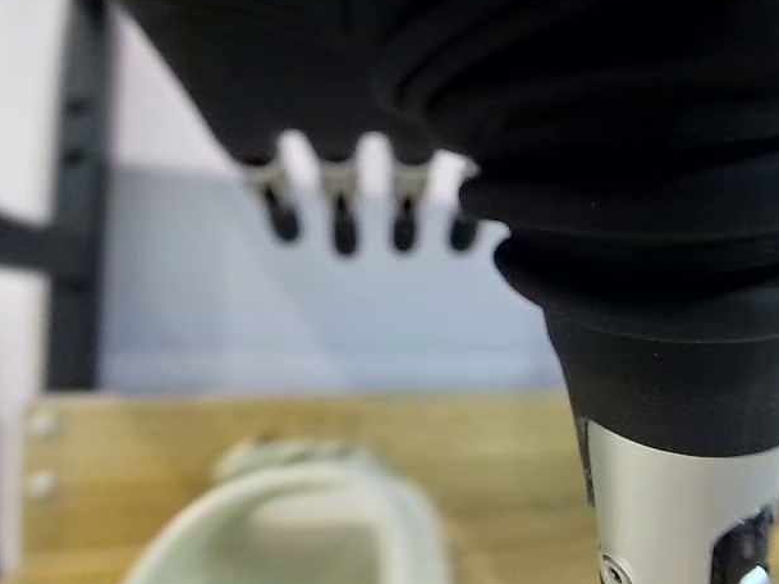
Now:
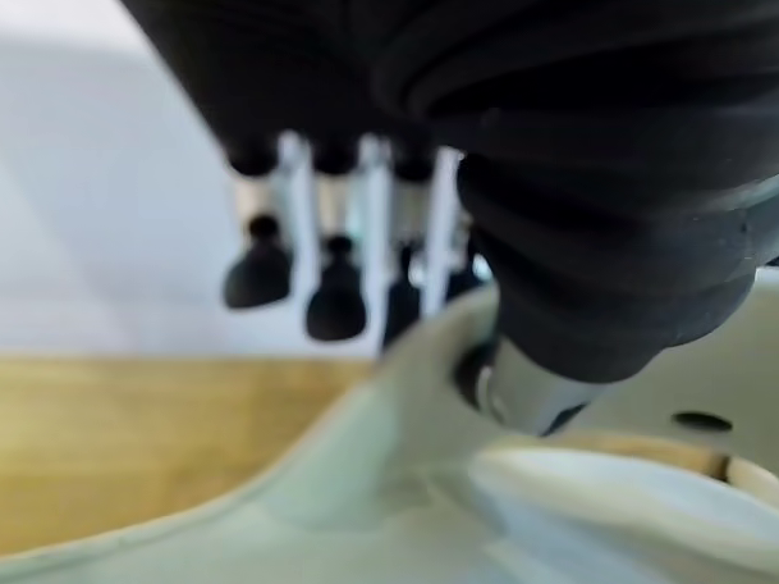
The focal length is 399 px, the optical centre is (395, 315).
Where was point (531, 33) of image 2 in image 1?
on the gripper
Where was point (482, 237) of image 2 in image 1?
on the gripper
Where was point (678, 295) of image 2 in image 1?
on the gripper
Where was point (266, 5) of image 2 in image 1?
on the gripper
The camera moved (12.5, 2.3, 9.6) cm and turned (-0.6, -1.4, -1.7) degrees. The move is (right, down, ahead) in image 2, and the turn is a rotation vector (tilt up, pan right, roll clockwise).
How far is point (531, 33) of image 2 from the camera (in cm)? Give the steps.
Match in image 1: it moves with the camera, so can't triangulate
Estimated depth ≈ 5.0 cm
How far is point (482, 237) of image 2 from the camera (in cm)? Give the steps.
Match in image 1: it moves with the camera, so can't triangulate
Estimated depth ≈ 8.4 cm
